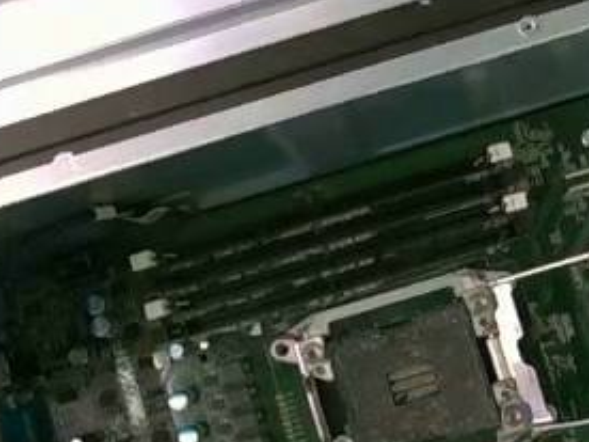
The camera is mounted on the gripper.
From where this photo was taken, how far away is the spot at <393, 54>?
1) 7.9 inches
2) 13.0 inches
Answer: 1)
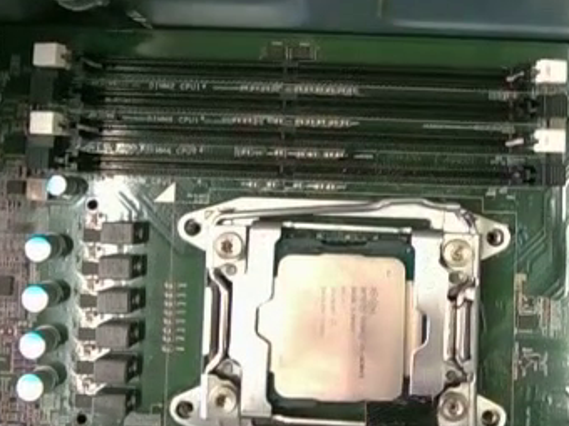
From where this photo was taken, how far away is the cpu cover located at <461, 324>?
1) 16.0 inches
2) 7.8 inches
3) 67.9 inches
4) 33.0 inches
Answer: 2)
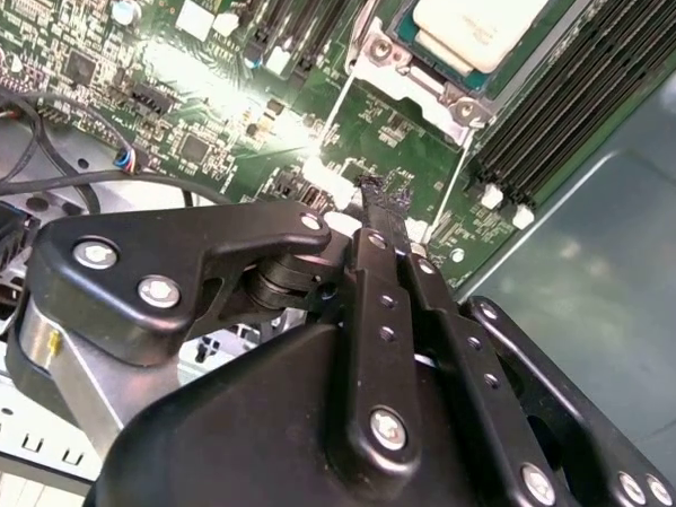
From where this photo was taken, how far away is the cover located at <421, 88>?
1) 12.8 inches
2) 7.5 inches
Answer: 2)
